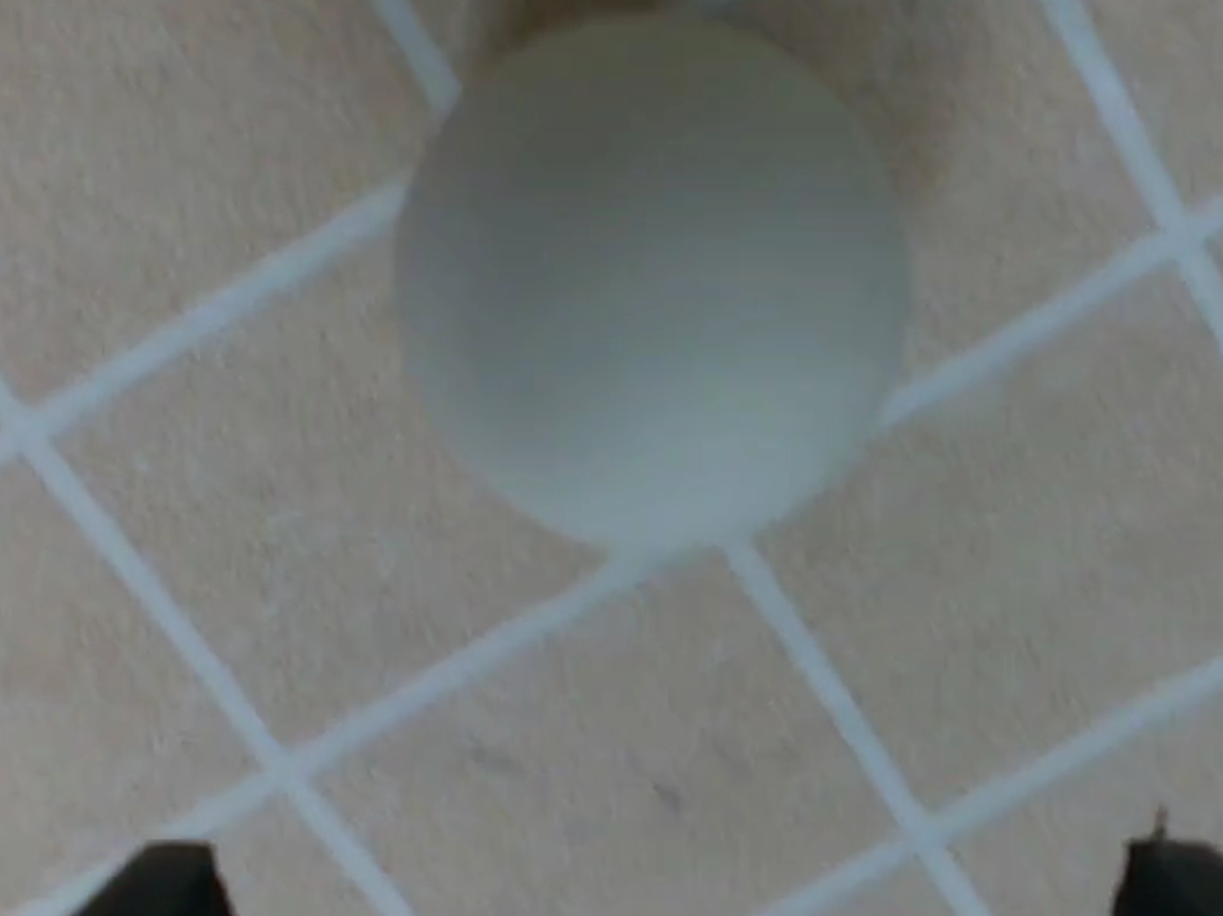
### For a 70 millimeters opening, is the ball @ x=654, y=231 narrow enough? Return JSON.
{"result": true}

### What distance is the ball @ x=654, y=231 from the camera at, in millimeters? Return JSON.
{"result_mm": 144}

